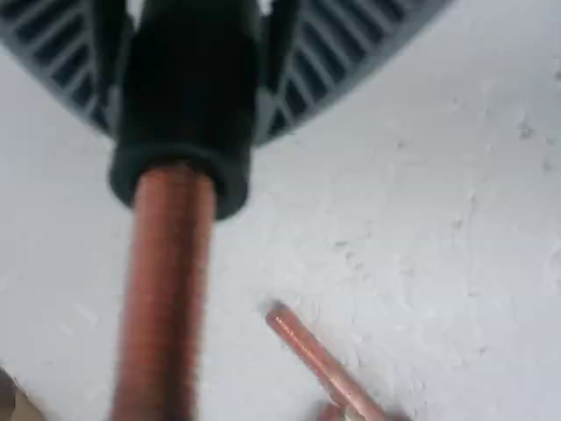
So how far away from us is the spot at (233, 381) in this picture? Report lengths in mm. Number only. 211
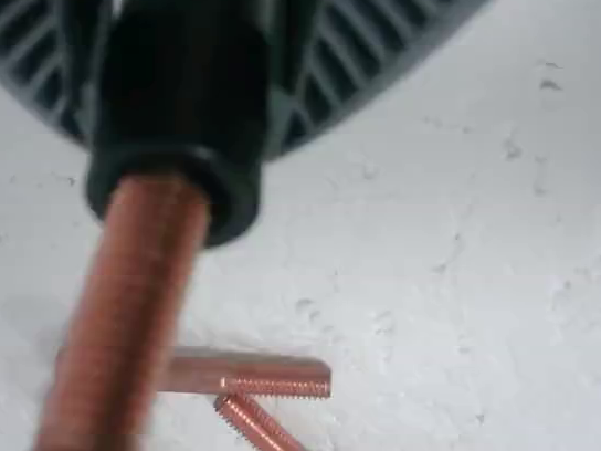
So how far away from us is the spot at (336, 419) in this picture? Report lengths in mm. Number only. 203
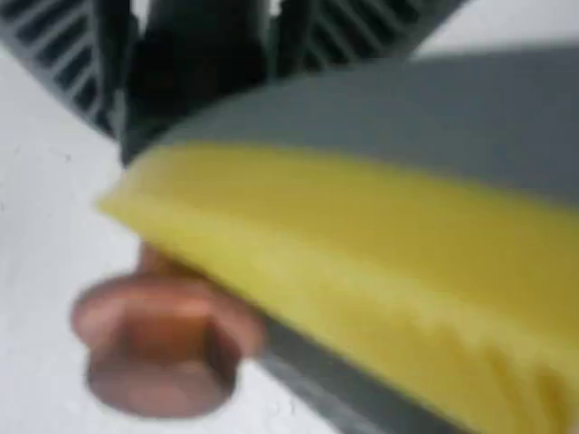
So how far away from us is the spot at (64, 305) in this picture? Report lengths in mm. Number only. 229
